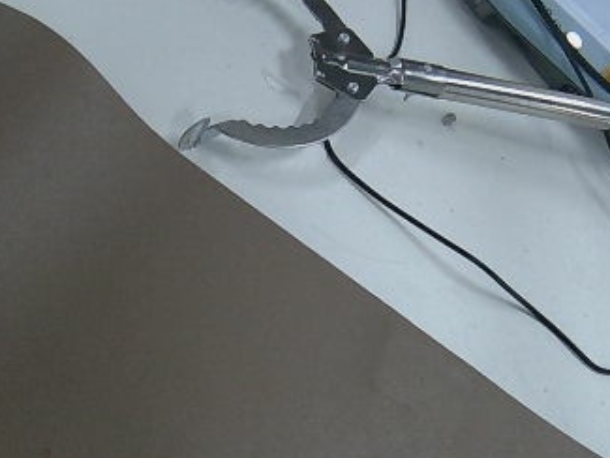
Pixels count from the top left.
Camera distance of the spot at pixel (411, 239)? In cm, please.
about 50.2 cm

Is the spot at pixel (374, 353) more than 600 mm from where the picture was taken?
no

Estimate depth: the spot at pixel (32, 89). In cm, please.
about 29.1 cm

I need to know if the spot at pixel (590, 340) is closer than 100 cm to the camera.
yes

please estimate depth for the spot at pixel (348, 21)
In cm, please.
about 56.6 cm

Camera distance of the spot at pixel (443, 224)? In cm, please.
about 52.2 cm

